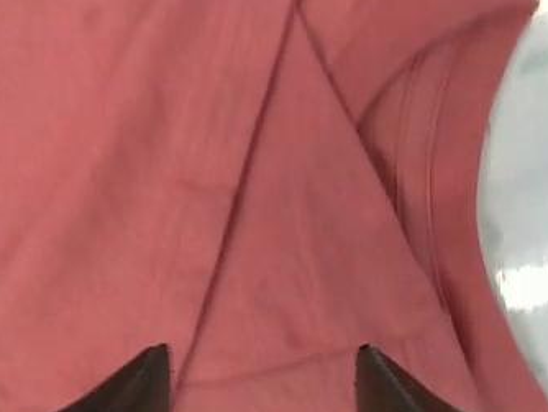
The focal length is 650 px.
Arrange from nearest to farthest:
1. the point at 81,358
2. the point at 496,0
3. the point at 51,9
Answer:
1. the point at 496,0
2. the point at 51,9
3. the point at 81,358

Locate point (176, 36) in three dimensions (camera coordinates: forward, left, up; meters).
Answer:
(0.219, 0.032, 0.055)

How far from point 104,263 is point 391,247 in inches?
4.21

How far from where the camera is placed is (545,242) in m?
0.21

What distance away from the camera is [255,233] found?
0.23 m

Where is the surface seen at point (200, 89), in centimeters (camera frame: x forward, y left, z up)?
(22.1, 2.4, 3.8)

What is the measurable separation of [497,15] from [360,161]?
0.192ft

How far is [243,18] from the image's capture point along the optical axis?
213 mm

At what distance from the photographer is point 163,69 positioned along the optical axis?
222mm

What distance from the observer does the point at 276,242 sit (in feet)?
0.74

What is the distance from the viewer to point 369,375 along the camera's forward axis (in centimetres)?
12.9

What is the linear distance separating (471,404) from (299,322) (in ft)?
0.22

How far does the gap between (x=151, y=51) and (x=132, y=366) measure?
0.419 feet

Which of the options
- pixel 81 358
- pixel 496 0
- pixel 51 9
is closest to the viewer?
pixel 496 0

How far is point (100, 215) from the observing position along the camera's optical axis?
0.24 m

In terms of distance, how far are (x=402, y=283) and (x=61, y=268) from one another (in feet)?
0.42

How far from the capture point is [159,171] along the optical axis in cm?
23.0

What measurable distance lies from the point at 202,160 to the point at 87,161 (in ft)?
0.14

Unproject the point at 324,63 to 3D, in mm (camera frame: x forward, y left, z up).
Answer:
(212, -16, 45)

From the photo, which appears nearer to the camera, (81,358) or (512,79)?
(512,79)

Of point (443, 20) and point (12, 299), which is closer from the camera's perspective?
point (443, 20)

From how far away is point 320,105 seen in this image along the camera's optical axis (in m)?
0.21

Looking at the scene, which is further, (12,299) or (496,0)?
(12,299)
